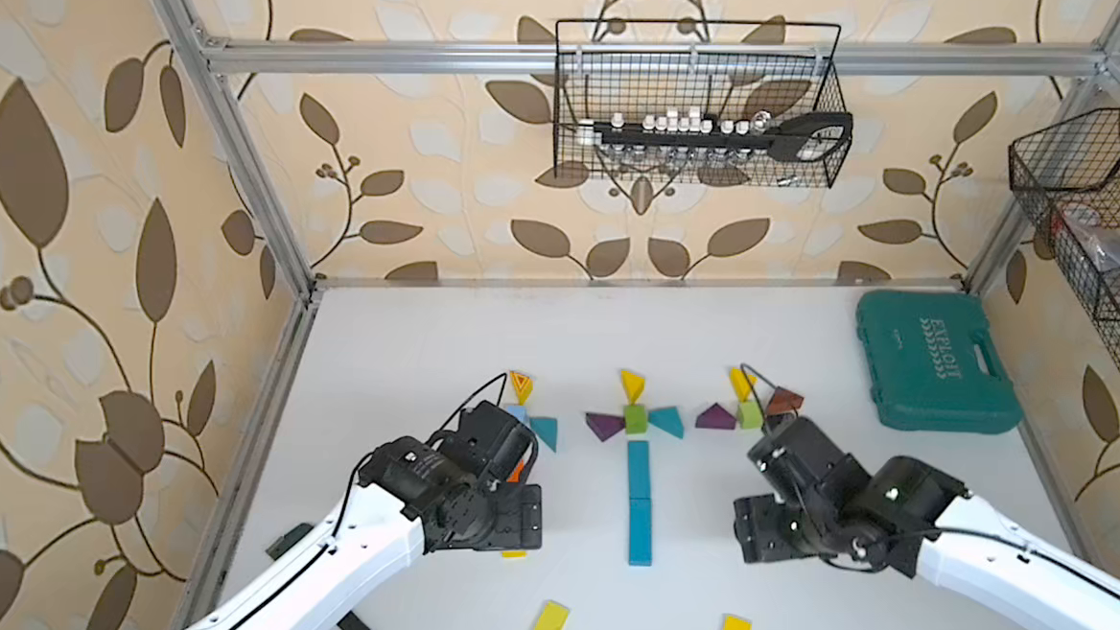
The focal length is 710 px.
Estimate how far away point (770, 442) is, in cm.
61.8
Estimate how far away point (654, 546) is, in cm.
93.6
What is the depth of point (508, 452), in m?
0.637
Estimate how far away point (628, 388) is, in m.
1.074
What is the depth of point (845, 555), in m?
0.564
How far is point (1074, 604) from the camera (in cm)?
46.1
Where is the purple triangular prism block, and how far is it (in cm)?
(604, 426), 103.4 cm
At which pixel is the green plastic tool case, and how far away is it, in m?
(933, 362), 1.057 m
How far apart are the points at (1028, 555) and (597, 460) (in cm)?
61.6
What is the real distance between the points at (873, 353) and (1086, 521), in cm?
36.8
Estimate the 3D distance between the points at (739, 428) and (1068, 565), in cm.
57.7
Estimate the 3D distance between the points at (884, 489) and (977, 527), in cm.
6.8
